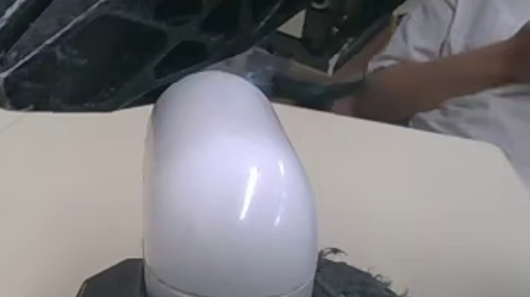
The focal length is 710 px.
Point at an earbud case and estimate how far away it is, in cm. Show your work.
Position in the image: (222, 204)
Edges: (145, 261), (316, 261)
Size in the image = 316 - 145 = 171 px
Real size ≈ 1.9 cm
Distance from the camera = focal length * real size / size in the image = 710 * 1.9 / 171 = 7.9 cm
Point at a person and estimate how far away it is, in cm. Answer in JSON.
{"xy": [481, 65], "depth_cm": 93.6}
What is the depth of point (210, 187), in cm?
7.7
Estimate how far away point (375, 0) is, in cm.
13.9
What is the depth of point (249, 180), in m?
0.077
